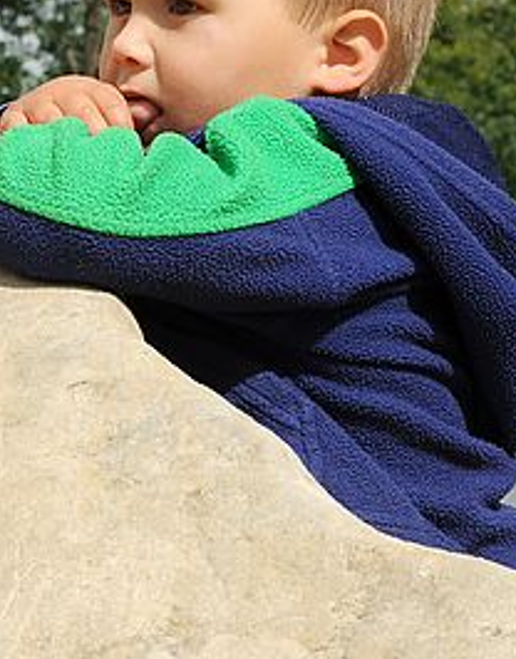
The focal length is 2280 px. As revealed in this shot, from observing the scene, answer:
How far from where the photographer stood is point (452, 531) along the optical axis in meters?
3.07

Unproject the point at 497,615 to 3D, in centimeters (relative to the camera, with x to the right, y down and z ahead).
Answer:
(26, 31, 245)

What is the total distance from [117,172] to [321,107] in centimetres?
31

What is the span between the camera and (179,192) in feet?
9.43

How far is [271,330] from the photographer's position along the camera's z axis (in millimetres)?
2977

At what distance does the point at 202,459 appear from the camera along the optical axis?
264 cm

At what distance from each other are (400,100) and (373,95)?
0.51 feet

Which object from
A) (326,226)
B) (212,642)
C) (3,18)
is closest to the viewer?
(212,642)

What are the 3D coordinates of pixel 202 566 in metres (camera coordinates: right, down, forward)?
(-0.06, 0.27, 2.56)

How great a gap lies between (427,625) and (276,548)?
201mm

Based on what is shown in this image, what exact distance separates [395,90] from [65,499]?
115cm

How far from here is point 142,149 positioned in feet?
9.99

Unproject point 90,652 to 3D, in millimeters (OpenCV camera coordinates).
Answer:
(-185, 358, 2505)

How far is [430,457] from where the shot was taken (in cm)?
309

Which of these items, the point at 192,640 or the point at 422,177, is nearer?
the point at 192,640

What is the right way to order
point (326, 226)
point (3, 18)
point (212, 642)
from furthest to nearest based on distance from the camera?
1. point (3, 18)
2. point (326, 226)
3. point (212, 642)

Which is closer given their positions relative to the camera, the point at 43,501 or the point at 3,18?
the point at 43,501

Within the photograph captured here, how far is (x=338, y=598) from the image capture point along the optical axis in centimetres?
251

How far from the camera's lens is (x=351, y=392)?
3026mm

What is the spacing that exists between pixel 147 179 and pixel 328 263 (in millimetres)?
254

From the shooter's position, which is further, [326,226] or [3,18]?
[3,18]

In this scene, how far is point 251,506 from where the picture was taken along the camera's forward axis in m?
2.58

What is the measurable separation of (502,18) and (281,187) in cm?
5358
